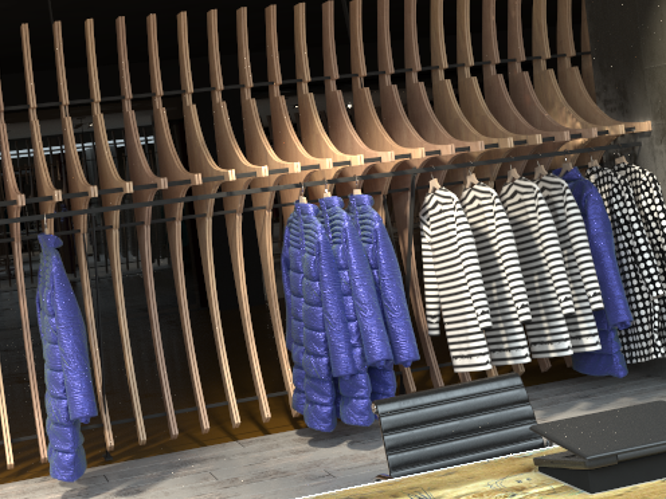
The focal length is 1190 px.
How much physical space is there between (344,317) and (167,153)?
1459 millimetres

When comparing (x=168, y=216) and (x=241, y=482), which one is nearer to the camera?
(x=241, y=482)

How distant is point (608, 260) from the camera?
676 centimetres

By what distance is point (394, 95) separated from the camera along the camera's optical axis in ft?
24.0

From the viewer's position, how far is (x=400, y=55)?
46.9ft

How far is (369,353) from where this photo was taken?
6208mm

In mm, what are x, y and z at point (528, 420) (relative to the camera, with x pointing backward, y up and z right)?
(-3479, -488, 559)

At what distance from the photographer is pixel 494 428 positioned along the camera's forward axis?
344cm

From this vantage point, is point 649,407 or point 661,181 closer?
point 649,407

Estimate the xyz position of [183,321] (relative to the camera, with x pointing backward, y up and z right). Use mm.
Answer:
(-7010, -420, -881)

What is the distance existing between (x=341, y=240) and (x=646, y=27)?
2.29m

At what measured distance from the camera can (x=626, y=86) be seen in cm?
728

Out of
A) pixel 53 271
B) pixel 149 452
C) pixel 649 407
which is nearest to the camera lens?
pixel 649 407

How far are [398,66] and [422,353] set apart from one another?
230 inches

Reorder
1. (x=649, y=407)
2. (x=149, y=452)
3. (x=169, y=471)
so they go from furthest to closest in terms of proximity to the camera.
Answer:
(x=149, y=452) → (x=169, y=471) → (x=649, y=407)

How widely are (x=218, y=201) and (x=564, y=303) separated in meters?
7.59

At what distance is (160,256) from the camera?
45.3ft

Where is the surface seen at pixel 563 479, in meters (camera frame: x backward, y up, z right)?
(-2.76, -0.52, 0.52)

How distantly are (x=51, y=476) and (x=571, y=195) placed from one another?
3179mm

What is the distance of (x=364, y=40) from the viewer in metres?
13.9

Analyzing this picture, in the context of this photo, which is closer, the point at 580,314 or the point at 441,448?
the point at 441,448

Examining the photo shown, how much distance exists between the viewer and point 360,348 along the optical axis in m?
6.32

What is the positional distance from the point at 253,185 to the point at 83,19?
2999mm
